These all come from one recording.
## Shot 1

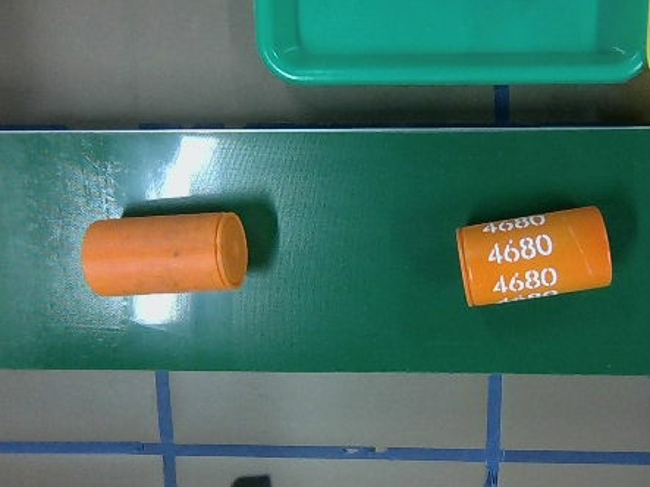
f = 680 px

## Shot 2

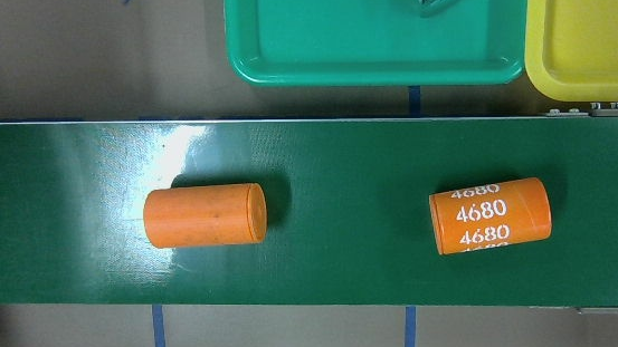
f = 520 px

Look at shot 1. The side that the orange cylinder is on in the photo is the right.
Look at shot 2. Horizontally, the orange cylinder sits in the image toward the right.
